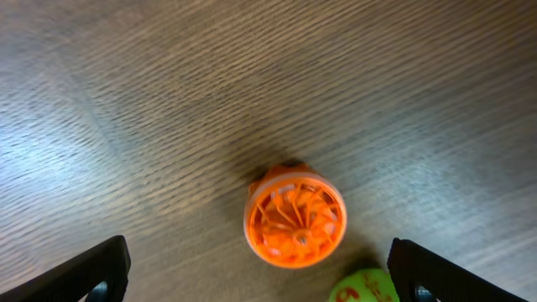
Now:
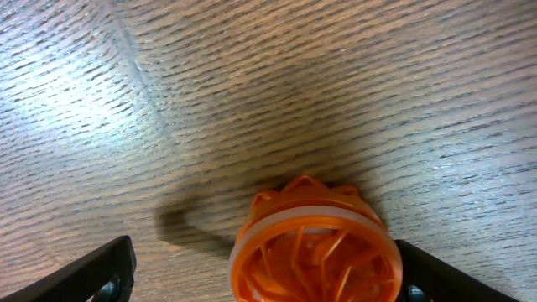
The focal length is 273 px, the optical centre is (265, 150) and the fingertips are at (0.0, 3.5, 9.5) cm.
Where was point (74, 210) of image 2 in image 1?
[54, 219]
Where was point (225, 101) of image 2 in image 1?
[151, 129]
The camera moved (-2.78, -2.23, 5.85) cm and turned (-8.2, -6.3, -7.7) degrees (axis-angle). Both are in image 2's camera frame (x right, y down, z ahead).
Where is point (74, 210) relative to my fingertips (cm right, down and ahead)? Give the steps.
In image 1: (54, 219)
Lens distortion: small
With the camera's turn undone = (54, 219) rotated by (8.2, 6.3, 7.7) degrees = (97, 151)
Shift in y = 151 − 210 = -59 px
Pixels from centre = 151 − 150 = 1 px
Depth = (focal length × move down − pixels from centre × move ahead) ÷ shift = (273 × (-2.23) − 1 × 5.85) ÷ (-59) = (-608.79 − 5.85) ÷ (-59) = -614.64 ÷ (-59) = 10.4 cm
Right of the camera = (x − centre x) × depth ÷ focal length = (74 − 265) × 10.4 ÷ 273 = -7.3 cm
Down from the camera = (y − centre y) × depth ÷ focal length = (210 − 150) × 10.4 ÷ 273 = 2.3 cm
From the fingertips = (right, down, depth) − fingertips = (-7.3, 2.3, 10.4) − (0.0, 3.5, 9.5) = (-7.3, -1.2, 0.9) cm
Between the fingers? no
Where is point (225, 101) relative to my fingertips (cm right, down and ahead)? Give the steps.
In image 1: (151, 129)
Lens distortion: small
With the camera's turn undone = (151, 129) rotated by (8.2, 6.3, 7.7) degrees = (189, 78)
Shift in x = 189 − 225 = -36 px
Pixels from centre = 189 − 265 = -76 px
Depth = (focal length × move right − pixels from centre × move ahead) ÷ shift = (273 × (-2.78) − (-76) × 5.85) ÷ (-36) = (-758.94 − (-444.6)) ÷ (-36) = -314.34 ÷ (-36) = 8.7 cm
Right of the camera = (x − centre x) × depth ÷ focal length = (225 − 265) × 8.7 ÷ 273 = -1.3 cm
Down from the camera = (y − centre y) × depth ÷ focal length = (101 − 150) × 8.7 ÷ 273 = -1.6 cm
From the fingertips = (right, down, depth) − fingertips = (-1.3, -1.6, 8.7) − (0.0, 3.5, 9.5) = (-1.3, -5.1, -0.8) cm
Between the fingers? no
